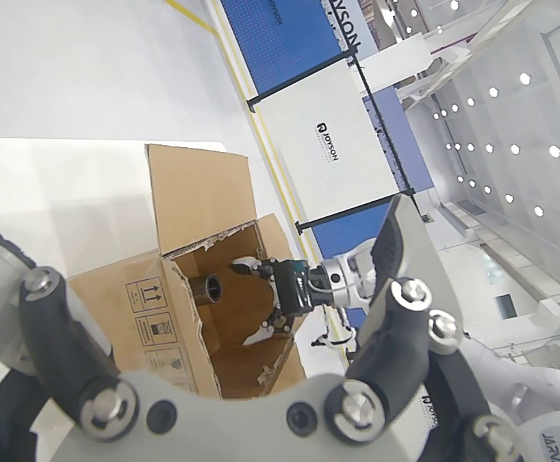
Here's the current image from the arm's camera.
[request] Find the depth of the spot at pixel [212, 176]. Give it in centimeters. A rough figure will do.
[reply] 45 cm
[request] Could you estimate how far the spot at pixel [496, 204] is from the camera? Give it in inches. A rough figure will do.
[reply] 268 in
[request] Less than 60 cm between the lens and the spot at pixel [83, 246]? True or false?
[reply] true
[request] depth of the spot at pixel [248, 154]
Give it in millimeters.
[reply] 2872 mm
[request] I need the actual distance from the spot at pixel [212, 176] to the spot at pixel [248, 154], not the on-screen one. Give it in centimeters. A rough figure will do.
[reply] 250 cm
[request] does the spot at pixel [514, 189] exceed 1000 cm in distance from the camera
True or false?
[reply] false
